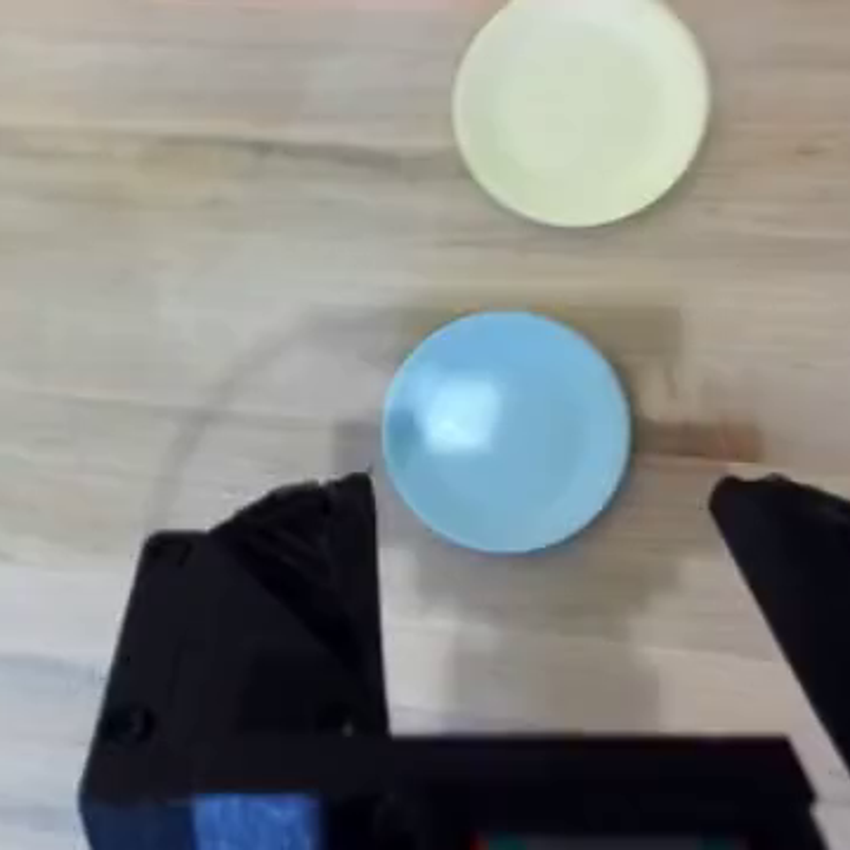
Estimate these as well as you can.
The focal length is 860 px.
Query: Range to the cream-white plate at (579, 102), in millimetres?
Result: Depth: 405mm.
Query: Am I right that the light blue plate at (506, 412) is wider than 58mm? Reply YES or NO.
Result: YES
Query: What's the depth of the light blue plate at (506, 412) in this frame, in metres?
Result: Depth: 0.413m.
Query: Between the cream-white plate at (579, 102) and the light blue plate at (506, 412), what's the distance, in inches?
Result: The distance is about 5.9in.
